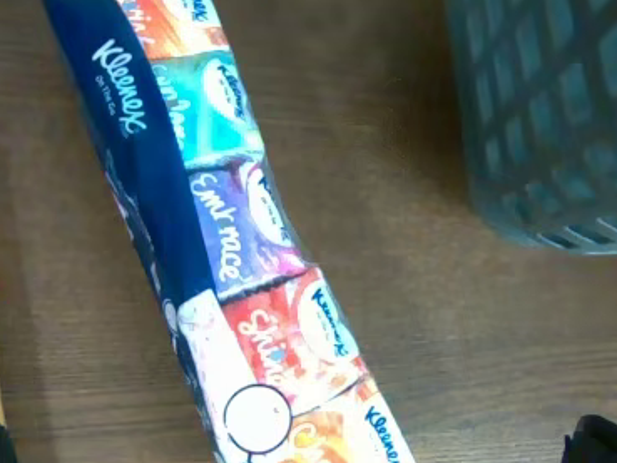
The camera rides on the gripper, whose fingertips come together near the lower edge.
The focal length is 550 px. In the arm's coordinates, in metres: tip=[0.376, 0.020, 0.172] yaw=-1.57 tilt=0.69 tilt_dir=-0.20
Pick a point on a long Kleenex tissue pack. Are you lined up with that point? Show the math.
Long Kleenex tissue pack: pixel (313, 457)
Where the gripper would land, going straight down: (248, 409)
Error right in the picture ≈ 0.026 m
Error up in the picture ≈ -0.018 m
Picture right, in the arm's axes = (cos(yaw), sin(yaw)) = (cos(-1.57), sin(-1.57)) = (0.001, -1.000)
Picture up, in the arm's axes = (-sin(yaw), cos(yaw)) = (1.000, 0.001)
Move = error right × picture right + error up × picture up = 0.026 × (0.001, -1.000) + (-0.018) × (1.000, 0.001) = (-0.018, -0.026) m
New position = tip + move = (0.376, 0.020) + (-0.018, -0.026) = (0.358, -0.006) m
Distance to move = √((-0.018)² + (-0.026)²) = 0.032 m
Lined up (within 0.02 m)? 0.032 ≥ 0.02, so no
